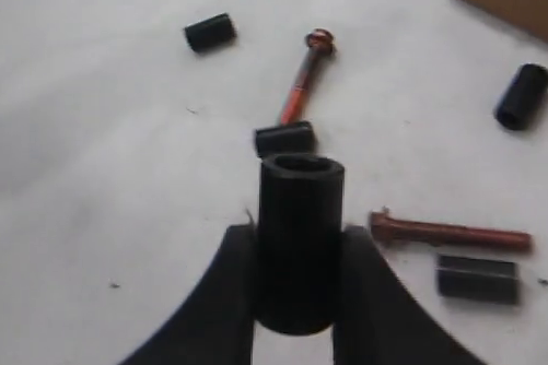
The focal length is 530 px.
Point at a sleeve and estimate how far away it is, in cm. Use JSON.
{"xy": [301, 211], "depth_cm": 10.0}
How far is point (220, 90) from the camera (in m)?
0.350
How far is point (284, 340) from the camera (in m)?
0.250
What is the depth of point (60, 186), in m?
0.339
